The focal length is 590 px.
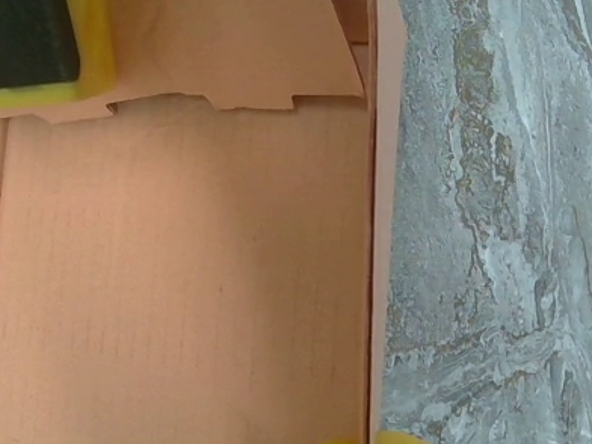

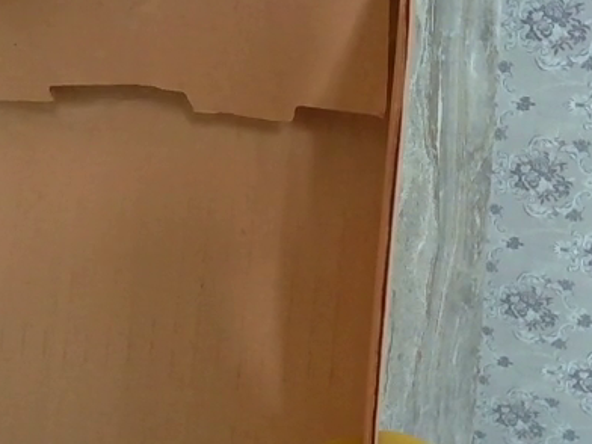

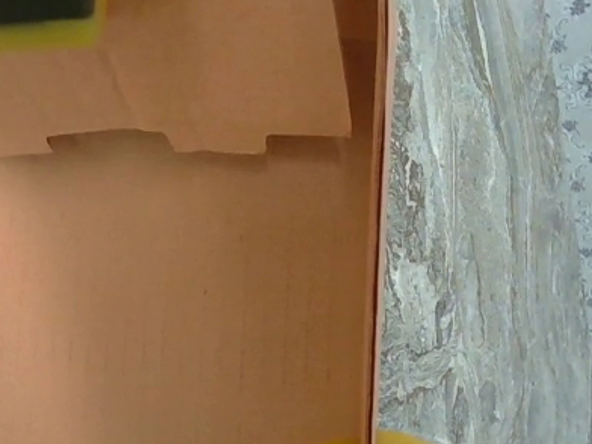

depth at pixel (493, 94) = 0.343 m
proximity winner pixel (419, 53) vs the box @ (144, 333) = the box @ (144, 333)
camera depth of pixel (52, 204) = 0.130 m
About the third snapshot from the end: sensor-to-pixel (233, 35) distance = 0.108 m
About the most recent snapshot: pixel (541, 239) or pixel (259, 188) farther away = pixel (541, 239)
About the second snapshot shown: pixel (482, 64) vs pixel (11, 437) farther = pixel (482, 64)
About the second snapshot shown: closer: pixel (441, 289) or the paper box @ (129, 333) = the paper box @ (129, 333)
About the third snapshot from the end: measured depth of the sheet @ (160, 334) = 0.130 m
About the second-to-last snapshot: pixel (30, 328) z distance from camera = 0.125 m
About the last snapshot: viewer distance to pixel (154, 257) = 0.128 m
